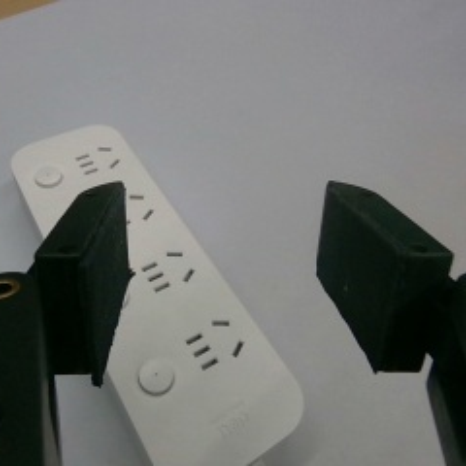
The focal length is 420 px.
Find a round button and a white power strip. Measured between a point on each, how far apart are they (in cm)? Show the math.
Round button: pixel (158, 375), depth ≈ 17.5 cm
White power strip: pixel (206, 385), depth ≈ 17.4 cm
Offset in the image plane ≈ 2.1 cm
Depth offset = 17.5 - 17.4 = 0.1 cm
Straight-line distance = sqrt(offset in the image plane^2 + depth offset^2) = sqrt(2.1^2 + 0.1^2) = 2.1 cm
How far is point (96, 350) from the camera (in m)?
0.083
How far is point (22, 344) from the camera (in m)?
0.063
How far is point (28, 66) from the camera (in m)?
0.360
